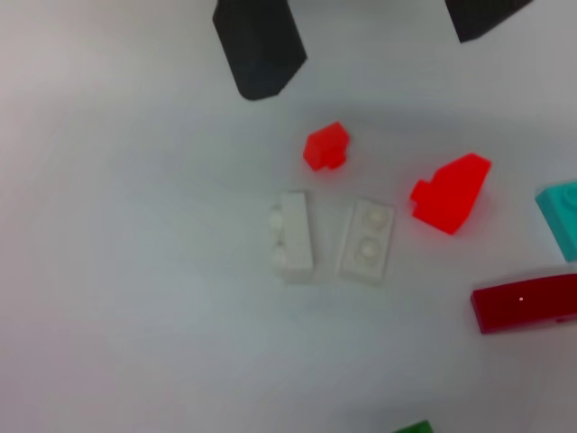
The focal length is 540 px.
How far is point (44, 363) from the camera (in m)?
0.183
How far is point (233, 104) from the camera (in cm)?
23.7
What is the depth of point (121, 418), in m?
0.178
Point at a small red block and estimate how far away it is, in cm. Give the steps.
Position in the image: (325, 146)
Edges: (305, 159), (349, 138)
Apparent size = √((349 − 305)² + (159 − 138)²) = 49 px
Physical size ≈ 2.0 cm
Depth = focal length × physical size ÷ apparent size = 540 × 2.0 ÷ 49 = 22.0 cm
